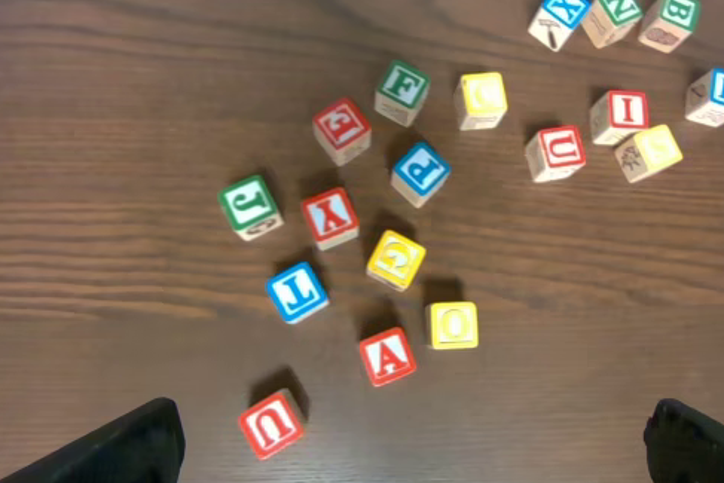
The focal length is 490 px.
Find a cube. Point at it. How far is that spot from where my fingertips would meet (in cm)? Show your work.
Where the fingertips would meet: at (406, 427), depth ~ 9.5 cm
Cube: at (387, 357), depth ~ 30.9 cm
Ahead = object depth - fingertip depth = 30.9 - 9.5 = 21.4 cm
Right of the fingertips ~ -1.4 cm
Down from the fingertips ~ 3.1 cm
Distance = sqrt(ahead**2 + right**2 + down**2) = sqrt(21.4**2 + (-1.4)**2 + 3.1**2) = 21.7 cm
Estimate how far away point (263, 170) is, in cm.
35.1
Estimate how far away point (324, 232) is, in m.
0.32
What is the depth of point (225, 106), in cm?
35.6
